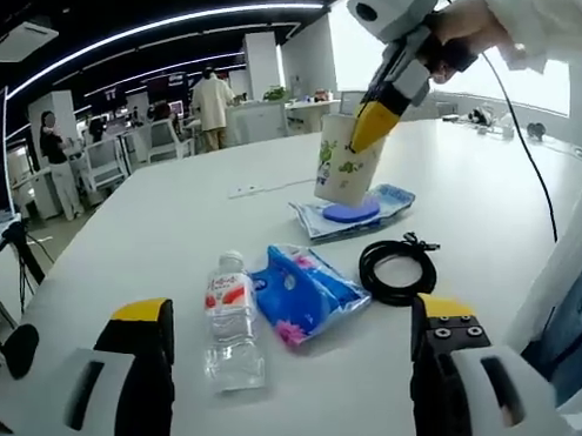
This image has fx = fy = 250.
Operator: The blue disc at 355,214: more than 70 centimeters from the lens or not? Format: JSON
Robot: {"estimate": false}
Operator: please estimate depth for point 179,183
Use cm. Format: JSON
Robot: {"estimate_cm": 73.2}
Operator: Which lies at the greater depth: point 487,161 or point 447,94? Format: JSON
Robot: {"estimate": "point 447,94"}
